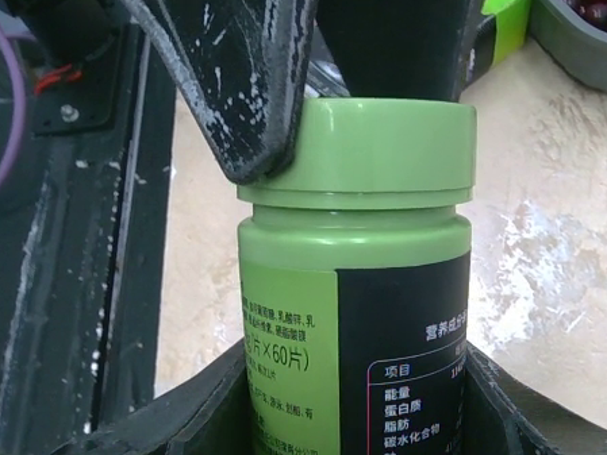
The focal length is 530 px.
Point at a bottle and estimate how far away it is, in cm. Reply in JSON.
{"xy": [354, 242], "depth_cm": 9.0}
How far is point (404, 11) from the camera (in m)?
0.125
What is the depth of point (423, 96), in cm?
12.7
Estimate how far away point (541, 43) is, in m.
0.429
